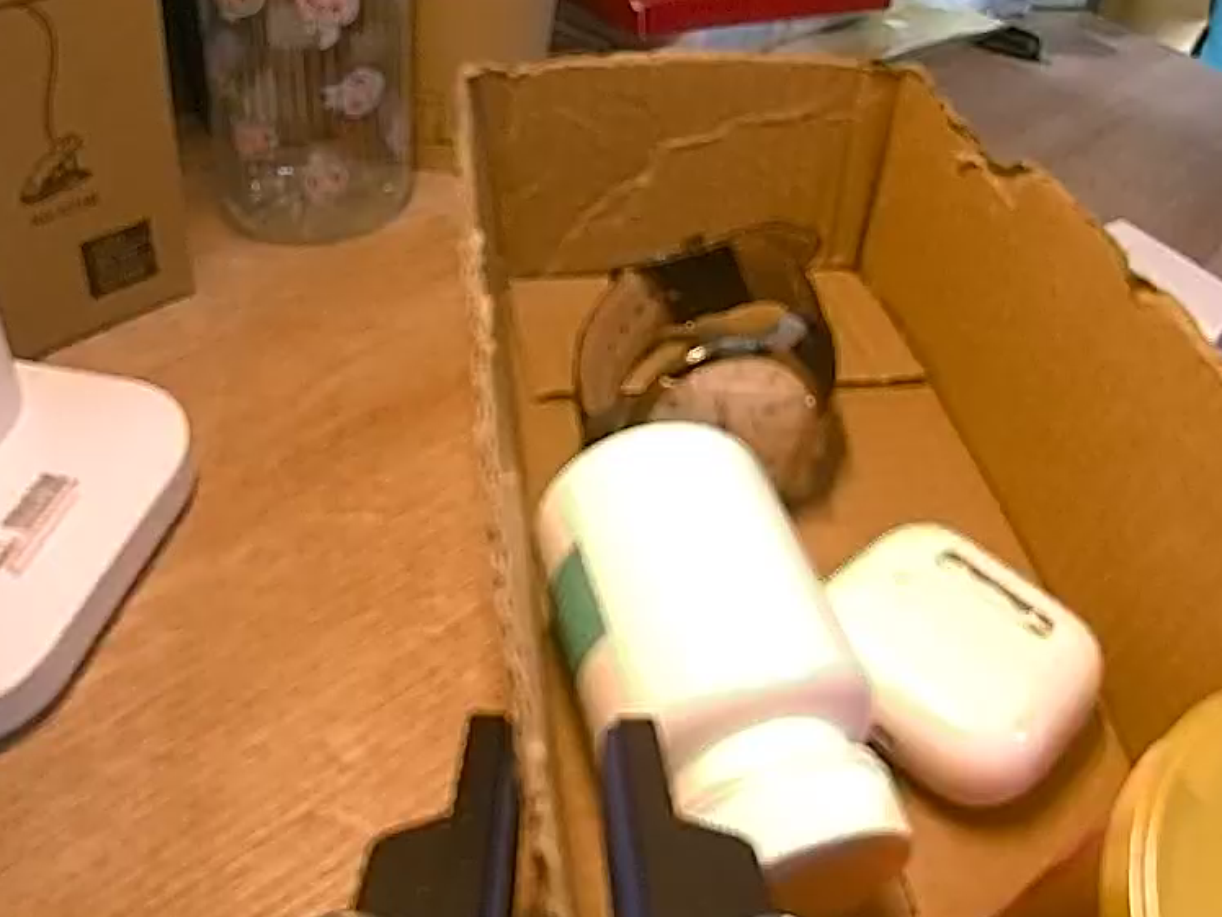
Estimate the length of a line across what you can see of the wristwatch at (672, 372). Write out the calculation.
True size ~ 5.5 cm
Opposite edges: (576, 380), (835, 361)
Apparent size = sqrt((835 - 576)**2 + (380 - 361)**2) = 260 px
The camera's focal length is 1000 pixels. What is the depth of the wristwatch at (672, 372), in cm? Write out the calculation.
Depth = focal length * true size / apparent size = 1000 * 5.5 / 260 = 21.2 cm
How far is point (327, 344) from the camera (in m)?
0.26
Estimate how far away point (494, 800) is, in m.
0.10
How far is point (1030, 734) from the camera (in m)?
0.15
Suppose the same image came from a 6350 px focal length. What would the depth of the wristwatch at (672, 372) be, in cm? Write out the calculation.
Depth = focal length * true size / apparent size = 6350 * 5.5 / 260 = 134.3 cm
